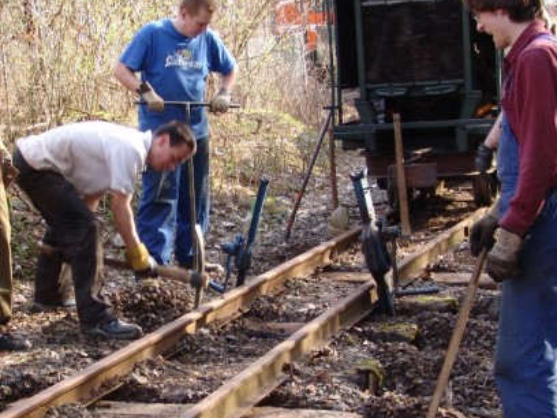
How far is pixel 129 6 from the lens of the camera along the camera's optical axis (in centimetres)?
1252

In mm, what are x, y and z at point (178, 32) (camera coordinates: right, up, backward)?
(-814, 1430, -8990)

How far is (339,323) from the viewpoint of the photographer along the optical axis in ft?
25.0

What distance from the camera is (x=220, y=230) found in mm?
11627

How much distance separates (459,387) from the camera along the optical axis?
6.45m

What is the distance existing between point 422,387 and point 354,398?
0.52m

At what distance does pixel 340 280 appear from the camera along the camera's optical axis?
9.17 metres

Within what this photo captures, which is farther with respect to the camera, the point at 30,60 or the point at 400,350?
the point at 30,60

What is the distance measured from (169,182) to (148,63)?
1.04 meters

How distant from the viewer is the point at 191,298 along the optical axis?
8.42 meters

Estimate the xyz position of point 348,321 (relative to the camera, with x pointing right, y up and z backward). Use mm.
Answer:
(489, -788, -7776)

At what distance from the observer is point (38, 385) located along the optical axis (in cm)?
624

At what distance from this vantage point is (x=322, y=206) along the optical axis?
44.0 feet

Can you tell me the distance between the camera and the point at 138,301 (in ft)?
27.0

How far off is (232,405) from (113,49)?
7.05 metres

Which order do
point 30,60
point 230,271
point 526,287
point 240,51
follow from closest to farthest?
point 526,287, point 230,271, point 30,60, point 240,51

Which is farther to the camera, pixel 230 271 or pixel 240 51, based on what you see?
pixel 240 51

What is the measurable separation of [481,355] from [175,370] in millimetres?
1918

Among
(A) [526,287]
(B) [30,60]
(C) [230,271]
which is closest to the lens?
(A) [526,287]

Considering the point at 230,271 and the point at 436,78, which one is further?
the point at 436,78

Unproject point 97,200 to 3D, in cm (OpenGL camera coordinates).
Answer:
(-124, 6, -755)

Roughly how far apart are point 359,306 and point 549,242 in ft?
12.2

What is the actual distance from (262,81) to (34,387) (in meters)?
11.5
